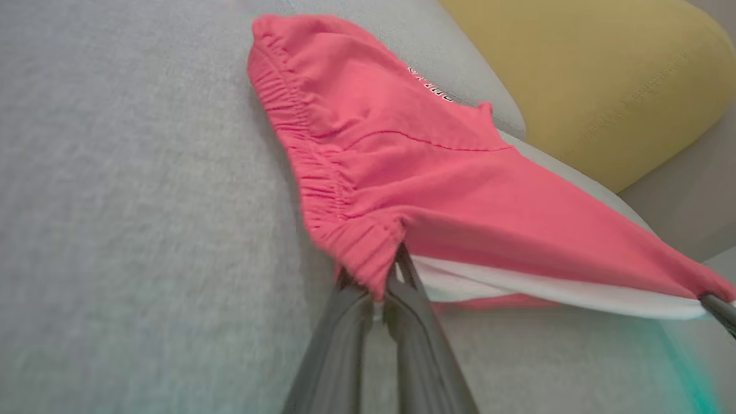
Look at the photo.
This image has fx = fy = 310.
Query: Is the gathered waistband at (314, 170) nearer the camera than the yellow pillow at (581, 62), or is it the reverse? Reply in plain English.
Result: I'd say the gathered waistband.
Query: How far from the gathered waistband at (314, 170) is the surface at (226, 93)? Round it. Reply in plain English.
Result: Approximately 7 centimetres.
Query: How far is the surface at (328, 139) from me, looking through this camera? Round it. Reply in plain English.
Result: Looks like 16 centimetres.
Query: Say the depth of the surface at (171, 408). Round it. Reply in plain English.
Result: Roughly 8 centimetres from the viewpoint.
